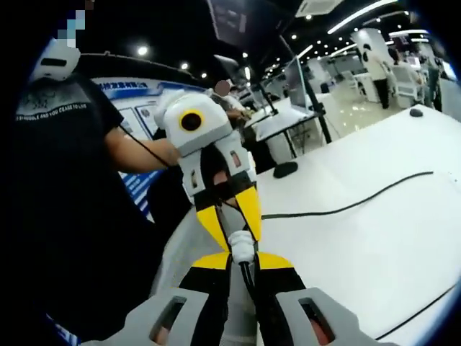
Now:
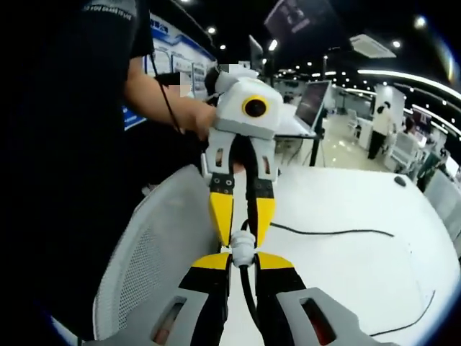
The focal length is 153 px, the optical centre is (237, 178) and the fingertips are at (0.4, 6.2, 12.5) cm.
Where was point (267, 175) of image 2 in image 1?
[239, 168]
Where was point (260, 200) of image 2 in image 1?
[239, 196]
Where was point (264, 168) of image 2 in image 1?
[234, 162]
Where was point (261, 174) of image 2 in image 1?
[233, 170]
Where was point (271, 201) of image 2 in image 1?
[252, 191]
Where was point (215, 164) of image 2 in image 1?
[192, 187]
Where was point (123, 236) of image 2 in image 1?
[159, 269]
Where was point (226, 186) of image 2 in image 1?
[207, 200]
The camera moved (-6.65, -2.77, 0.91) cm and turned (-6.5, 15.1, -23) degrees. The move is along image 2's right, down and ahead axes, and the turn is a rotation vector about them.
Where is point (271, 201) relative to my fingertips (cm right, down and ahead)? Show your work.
Match in image 1: (252, 191)
Lens distortion: small
Without the rotation = (252, 191) rotated by (6.5, -15.1, 23) degrees = (210, 171)
Parallax in x = 210 - 271 = -61 px
Pixels from centre = 210 - 237 = -27 px
Depth = (focal length · move right - pixels from centre · move ahead) / parallax = (153 · (-6.65) - (-27) · 0.91) / (-61) = (-1017.45 - (-24.57)) / (-61) = -992.88 / (-61) = 16.3 cm
Right of the camera ≈ 3.8 cm
Down from the camera ≈ 2.5 cm
Offset = (right, down, depth) - fingertips = (3.8, 2.5, 16.3) - (0.4, 6.2, 12.5) = (3.4, -3.7, 3.8) cm
If I closed now, would that point be between the fingertips? no
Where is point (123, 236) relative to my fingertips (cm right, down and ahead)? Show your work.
Match in image 1: (159, 269)
Lens distortion: large, but it has little effect on this depth
Without the rotation = (159, 269) rotated by (6.5, -15.1, 23) degrees = (72, 213)
Parallax in x = 72 - 123 = -51 px
Pixels from centre = 72 - 237 = -165 px
Depth = (focal length · move right - pixels from centre · move ahead) / parallax = (153 · (-6.65) - (-165) · 0.91) / (-51) = (-1017.45 - (-150.15)) / (-51) = -867.3 / (-51) = 17.0 cm
Right of the camera ≈ -17.0 cm
Down from the camera ≈ 8.5 cm
Offset = (right, down, depth) - fingertips = (-17.0, 8.5, 17.0) - (0.4, 6.2, 12.5) = (-17.4, 2.3, 4.5) cm
If I closed now, would that point be between the fingertips? no
